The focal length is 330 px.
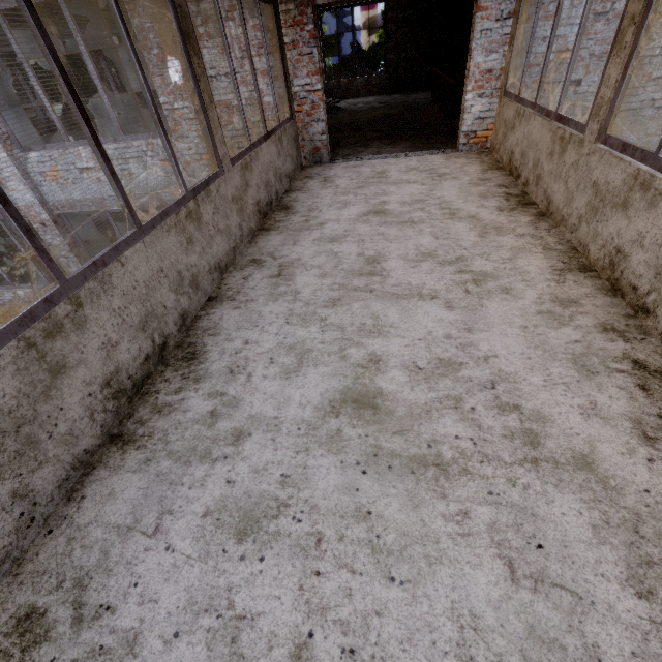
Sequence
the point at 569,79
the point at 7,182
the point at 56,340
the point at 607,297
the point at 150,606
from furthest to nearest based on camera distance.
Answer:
1. the point at 7,182
2. the point at 569,79
3. the point at 607,297
4. the point at 56,340
5. the point at 150,606

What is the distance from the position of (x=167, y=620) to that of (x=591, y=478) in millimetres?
1949

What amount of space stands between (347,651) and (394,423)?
99 centimetres

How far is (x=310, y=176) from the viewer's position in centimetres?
590

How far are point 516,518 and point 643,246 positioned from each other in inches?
83.1

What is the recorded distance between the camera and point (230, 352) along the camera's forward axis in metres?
2.52

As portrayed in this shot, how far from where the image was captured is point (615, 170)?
2.57 meters

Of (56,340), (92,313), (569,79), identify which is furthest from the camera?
(569,79)

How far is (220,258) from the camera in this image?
134 inches

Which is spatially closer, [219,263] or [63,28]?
[219,263]

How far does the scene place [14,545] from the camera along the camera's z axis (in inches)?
60.7

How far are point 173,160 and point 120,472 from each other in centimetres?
230

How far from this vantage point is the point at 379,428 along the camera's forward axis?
6.17 ft

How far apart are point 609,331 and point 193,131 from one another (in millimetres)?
7040

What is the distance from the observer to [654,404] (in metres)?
1.81

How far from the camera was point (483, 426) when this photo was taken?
1.82 m

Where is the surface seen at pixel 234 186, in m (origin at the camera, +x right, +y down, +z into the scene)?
(-1.07, -1.60, 3.67)

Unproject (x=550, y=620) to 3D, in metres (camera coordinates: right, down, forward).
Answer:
(0.80, 1.05, 1.20)

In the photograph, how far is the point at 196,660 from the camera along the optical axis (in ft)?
4.02

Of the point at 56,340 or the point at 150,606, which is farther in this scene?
the point at 56,340

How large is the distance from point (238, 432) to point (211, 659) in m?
0.96

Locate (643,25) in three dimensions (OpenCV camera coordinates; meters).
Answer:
(2.20, -2.15, 2.33)

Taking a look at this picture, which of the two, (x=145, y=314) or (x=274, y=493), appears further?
(x=145, y=314)
